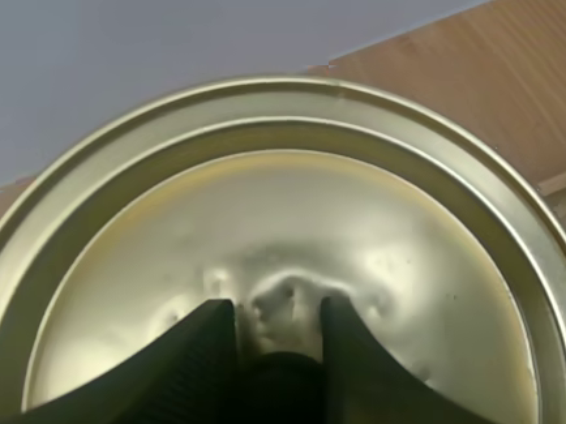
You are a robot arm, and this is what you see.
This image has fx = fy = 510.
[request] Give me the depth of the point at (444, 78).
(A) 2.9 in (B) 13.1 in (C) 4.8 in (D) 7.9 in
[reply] B
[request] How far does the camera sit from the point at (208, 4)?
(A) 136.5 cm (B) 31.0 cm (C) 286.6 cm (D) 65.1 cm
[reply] B
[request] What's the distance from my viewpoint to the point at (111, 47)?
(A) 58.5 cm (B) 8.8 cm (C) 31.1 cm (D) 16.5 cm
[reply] C
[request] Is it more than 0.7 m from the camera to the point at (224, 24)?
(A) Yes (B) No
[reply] B
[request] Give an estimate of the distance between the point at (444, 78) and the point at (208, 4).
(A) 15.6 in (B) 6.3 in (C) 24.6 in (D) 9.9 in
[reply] B
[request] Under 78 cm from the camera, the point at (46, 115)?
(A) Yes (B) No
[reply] A
